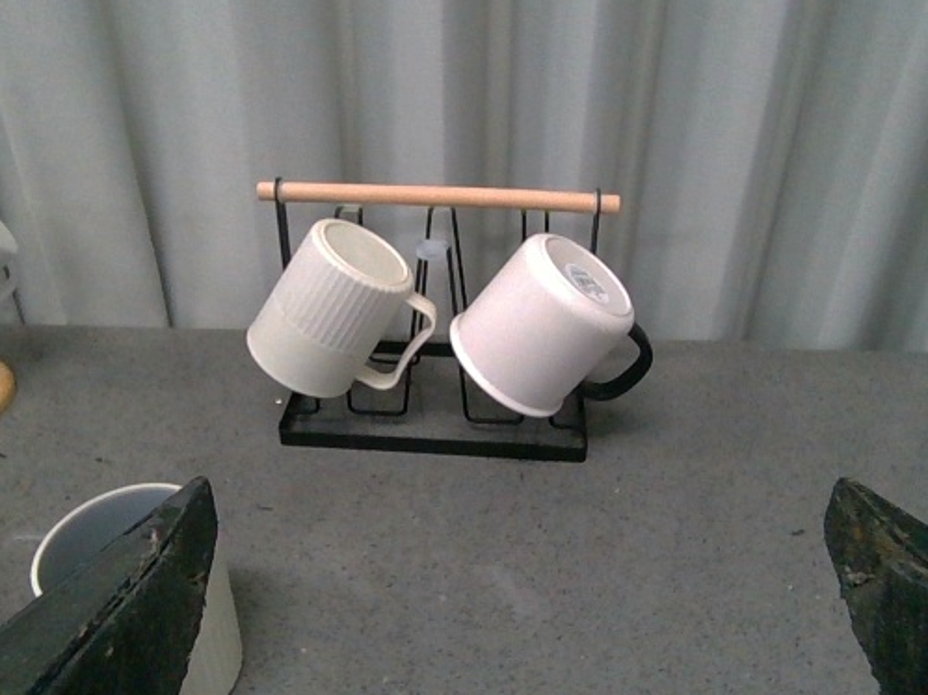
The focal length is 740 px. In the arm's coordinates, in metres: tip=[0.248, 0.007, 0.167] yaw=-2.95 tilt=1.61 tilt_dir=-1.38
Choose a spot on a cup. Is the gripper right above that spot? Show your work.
Cup: pixel (214, 647)
Spot straight below the gripper: below the image
Gap right in the image ≈ -0.123 m
Gap up in the image ≈ 0.159 m
Image right, in the arm's axes = (cos(yaw), sin(yaw)) = (cos(-2.95), sin(-2.95)) = (-0.982, -0.190)
Image up, in the arm's axes = (-sin(yaw), cos(yaw)) = (0.190, -0.982)
Move = gap right · image right + gap up · image up = -0.123 · (-0.982, -0.190) + 0.159 · (0.190, -0.982) = (0.151, -0.133) m
New position = tip + move = (0.248, 0.007) + (0.151, -0.133) = (0.399, -0.126) m
Length of the move = √(0.151² + (-0.133)²) = 0.201 m
Lined up (within 0.02 m)? 0.201 ≥ 0.02, so no
